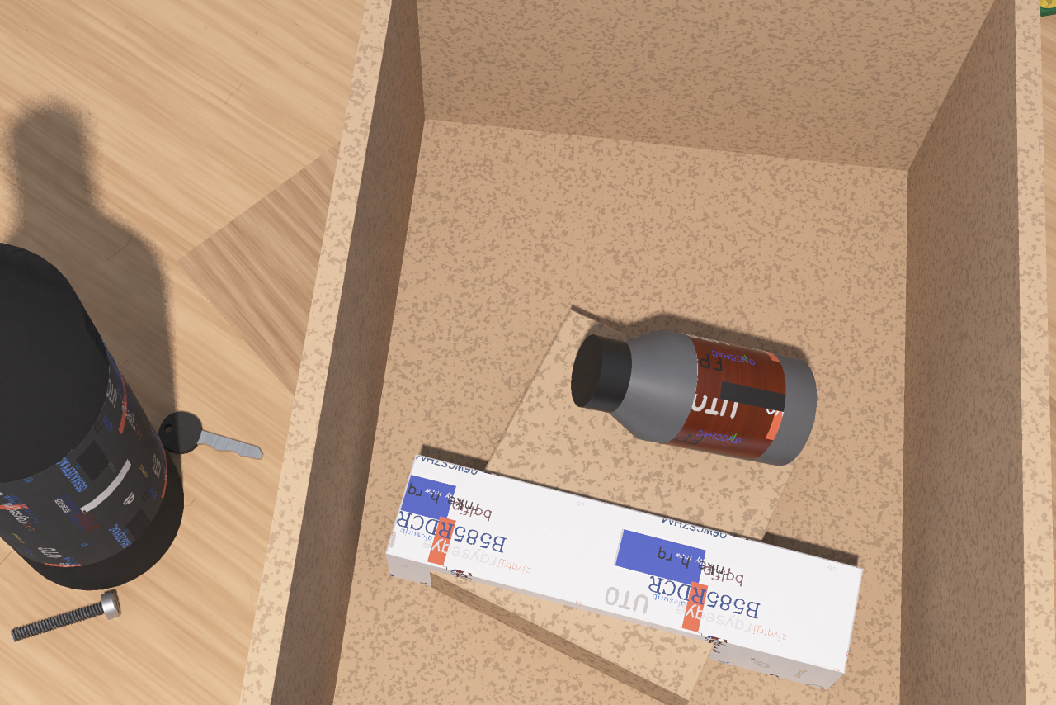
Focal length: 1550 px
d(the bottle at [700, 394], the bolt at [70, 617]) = 286 millimetres
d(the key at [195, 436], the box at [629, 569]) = 208 millimetres
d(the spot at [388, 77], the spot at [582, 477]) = 189 millimetres
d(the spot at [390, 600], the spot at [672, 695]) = 129 millimetres
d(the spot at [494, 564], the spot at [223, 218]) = 228 millimetres
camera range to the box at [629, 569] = 643 millimetres
